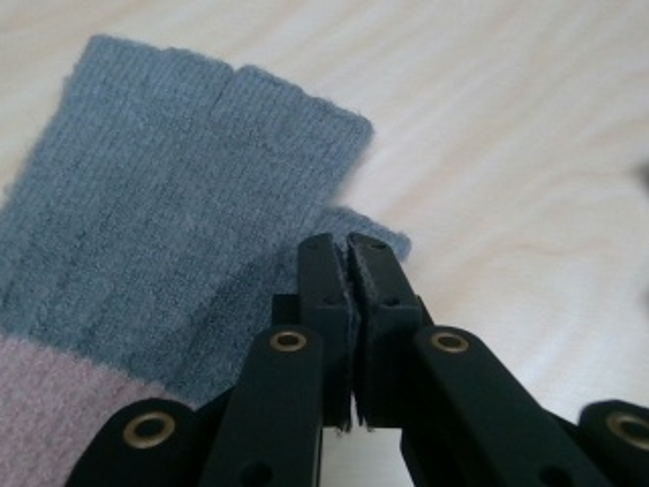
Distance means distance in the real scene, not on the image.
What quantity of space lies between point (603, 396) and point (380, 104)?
0.371ft

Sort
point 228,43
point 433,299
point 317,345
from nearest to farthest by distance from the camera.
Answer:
point 317,345, point 433,299, point 228,43

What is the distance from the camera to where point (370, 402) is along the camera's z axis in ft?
0.267

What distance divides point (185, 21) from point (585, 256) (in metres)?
0.158

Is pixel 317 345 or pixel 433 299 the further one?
pixel 433 299

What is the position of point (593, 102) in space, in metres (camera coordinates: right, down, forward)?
(0.102, -0.054, 0.172)

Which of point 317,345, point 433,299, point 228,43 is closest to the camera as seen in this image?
point 317,345

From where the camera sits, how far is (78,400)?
0.299ft

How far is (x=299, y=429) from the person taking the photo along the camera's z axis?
2.13 inches

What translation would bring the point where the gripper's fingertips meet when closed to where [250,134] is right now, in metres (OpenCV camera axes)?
(-0.028, -0.041, 0.026)

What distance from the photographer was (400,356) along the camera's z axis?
0.080 meters

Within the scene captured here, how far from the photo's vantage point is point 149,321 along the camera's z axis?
10.0cm

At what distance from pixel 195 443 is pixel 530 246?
0.123m

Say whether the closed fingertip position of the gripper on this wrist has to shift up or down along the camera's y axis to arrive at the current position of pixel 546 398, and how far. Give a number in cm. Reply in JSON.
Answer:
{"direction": "down", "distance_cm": 3.7}

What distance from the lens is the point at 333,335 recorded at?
0.261 feet

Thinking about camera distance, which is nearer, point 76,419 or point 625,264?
point 76,419

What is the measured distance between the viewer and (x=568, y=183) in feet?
0.510

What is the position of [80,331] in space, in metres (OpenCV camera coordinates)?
(-0.055, 0.020, 0.095)

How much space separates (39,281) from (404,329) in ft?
0.268

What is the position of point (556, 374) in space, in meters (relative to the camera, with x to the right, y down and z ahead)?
(0.067, 0.038, 0.129)

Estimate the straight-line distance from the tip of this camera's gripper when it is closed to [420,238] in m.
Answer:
0.036

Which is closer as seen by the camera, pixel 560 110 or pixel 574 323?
pixel 574 323

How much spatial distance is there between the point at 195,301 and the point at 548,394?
10.1cm

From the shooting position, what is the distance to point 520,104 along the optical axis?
16.5 centimetres

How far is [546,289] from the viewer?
13.9 centimetres

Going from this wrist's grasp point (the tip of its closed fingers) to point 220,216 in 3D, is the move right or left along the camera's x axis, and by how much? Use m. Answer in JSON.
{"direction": "left", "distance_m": 0.034}

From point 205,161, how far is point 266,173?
19mm
